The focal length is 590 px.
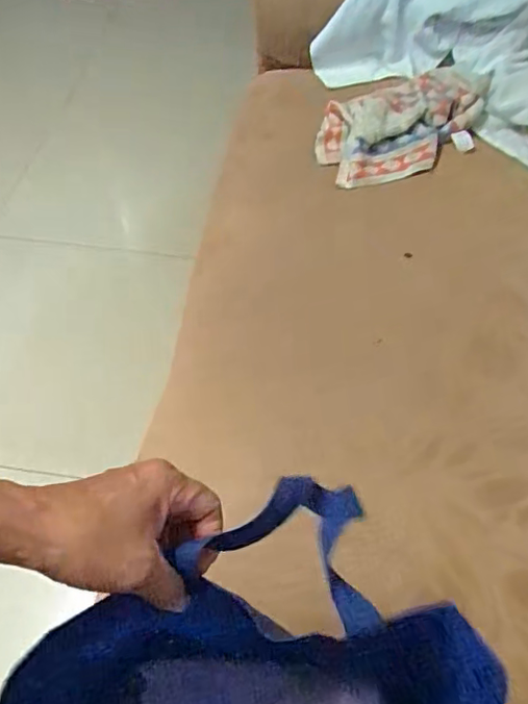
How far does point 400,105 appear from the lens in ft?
3.755

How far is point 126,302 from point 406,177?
89.1cm

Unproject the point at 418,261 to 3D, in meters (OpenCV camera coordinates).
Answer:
(0.257, -0.150, 0.989)

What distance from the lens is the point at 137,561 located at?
1.075 ft

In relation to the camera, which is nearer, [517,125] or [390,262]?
[390,262]

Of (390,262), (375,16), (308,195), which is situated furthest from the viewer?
(375,16)

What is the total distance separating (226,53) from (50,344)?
921 millimetres

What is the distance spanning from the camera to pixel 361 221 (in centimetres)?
104.2

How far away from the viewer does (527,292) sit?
0.965m

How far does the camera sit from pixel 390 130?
3.633 feet

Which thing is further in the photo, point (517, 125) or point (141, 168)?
point (141, 168)

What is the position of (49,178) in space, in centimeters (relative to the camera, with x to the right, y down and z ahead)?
(-60.4, -48.8, 165.7)

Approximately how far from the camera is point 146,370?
5.676 ft

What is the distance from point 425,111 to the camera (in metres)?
1.119

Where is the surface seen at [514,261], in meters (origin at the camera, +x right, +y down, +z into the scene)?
(0.419, -0.150, 0.990)

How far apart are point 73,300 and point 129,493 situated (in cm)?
143.2

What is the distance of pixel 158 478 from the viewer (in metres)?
0.357

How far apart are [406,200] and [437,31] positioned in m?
0.401

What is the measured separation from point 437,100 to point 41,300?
1158 millimetres

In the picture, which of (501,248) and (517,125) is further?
(517,125)

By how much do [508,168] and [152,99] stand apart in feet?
3.030

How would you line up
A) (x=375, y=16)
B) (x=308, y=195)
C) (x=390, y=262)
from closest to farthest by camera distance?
(x=390, y=262) → (x=308, y=195) → (x=375, y=16)

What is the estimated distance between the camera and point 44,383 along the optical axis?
1.738 m
